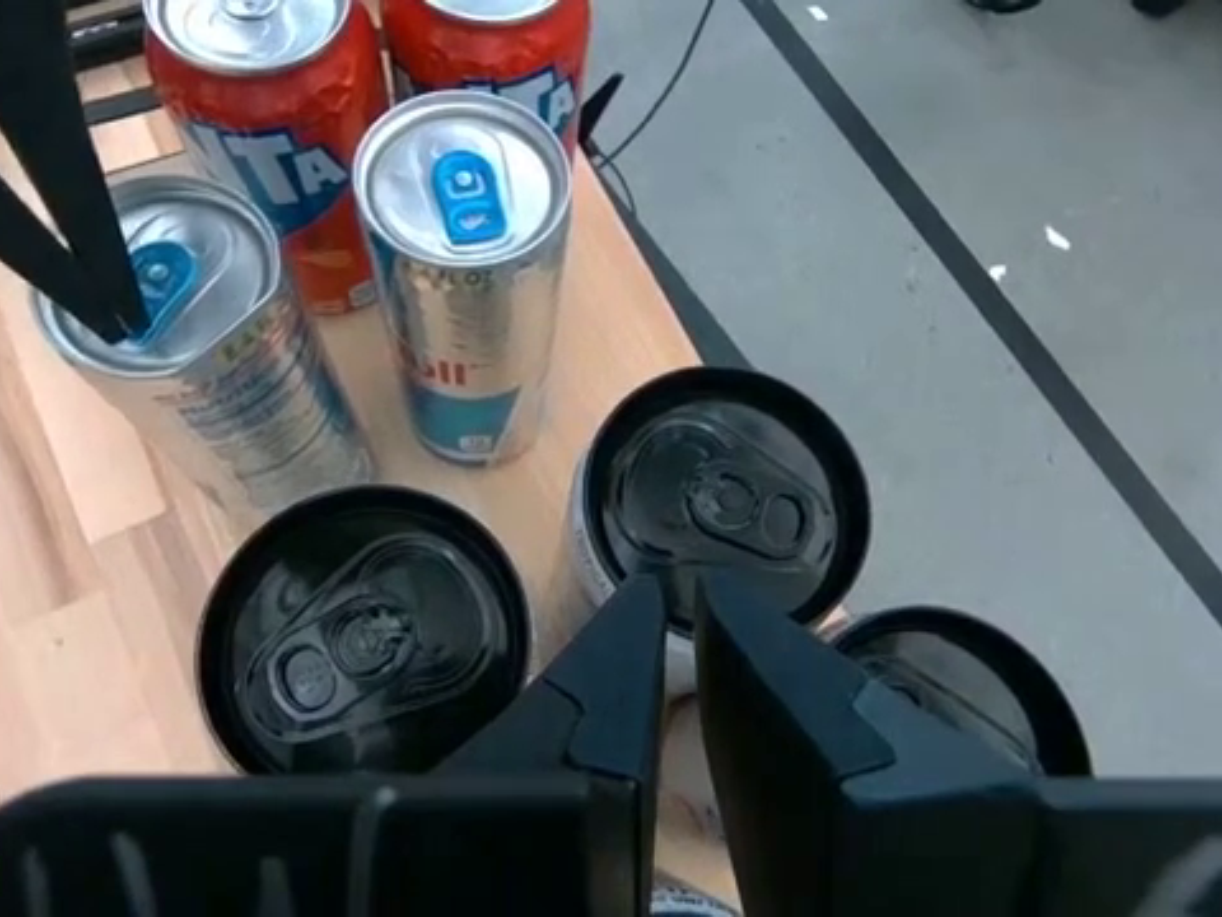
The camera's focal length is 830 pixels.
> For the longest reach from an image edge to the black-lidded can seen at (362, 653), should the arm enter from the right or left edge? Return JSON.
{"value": "right"}
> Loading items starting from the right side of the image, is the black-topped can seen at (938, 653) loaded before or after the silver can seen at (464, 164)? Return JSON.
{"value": "before"}
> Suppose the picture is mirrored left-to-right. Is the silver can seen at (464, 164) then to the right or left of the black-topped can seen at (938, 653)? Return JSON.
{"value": "right"}
